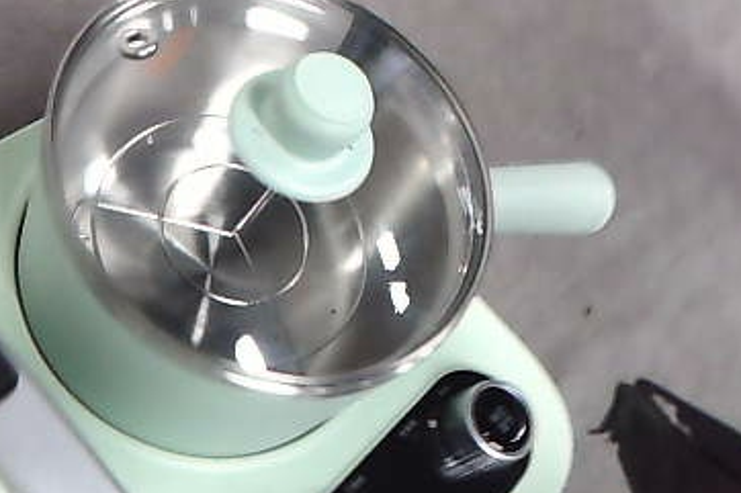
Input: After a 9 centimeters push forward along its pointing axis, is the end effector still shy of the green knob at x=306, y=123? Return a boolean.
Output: True
